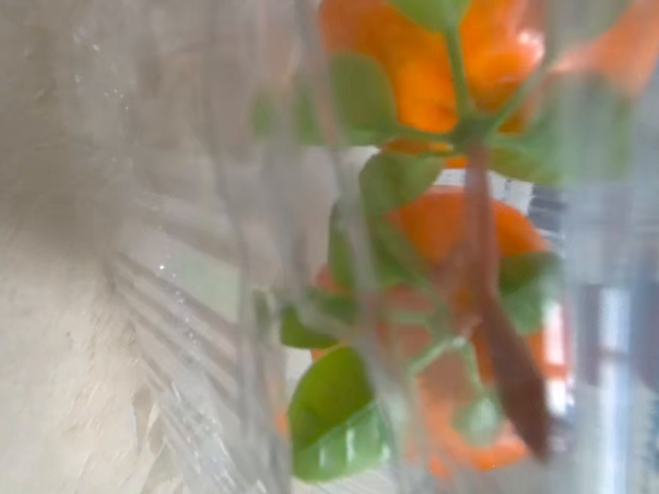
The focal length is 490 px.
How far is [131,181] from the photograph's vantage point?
0.100 m

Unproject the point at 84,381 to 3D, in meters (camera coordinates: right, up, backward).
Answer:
(-0.055, -0.029, -0.102)

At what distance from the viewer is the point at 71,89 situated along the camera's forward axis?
77mm

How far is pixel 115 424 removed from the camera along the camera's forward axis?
122 millimetres

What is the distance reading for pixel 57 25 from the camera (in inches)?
2.80

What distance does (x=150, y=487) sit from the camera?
0.511 ft

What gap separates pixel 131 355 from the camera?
121 millimetres

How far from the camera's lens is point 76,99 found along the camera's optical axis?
79mm

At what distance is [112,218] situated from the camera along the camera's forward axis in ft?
0.318

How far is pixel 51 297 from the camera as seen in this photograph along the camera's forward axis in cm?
8.4

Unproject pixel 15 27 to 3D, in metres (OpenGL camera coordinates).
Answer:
(-0.046, 0.031, -0.063)

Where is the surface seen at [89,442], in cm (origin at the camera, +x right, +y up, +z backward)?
(-5.8, -4.6, -11.0)
